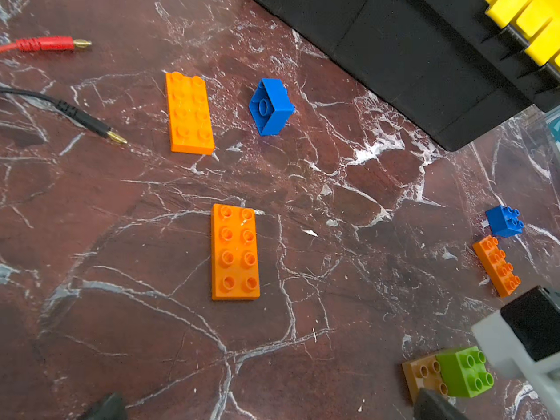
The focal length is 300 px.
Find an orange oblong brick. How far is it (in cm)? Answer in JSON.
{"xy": [235, 284], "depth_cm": 19.9}
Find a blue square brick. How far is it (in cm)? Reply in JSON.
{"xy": [271, 108], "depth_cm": 25.5}
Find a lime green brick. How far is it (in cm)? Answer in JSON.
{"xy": [467, 378], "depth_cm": 23.9}
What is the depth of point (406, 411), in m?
0.24
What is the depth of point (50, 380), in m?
0.15
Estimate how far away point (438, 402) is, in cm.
8.4
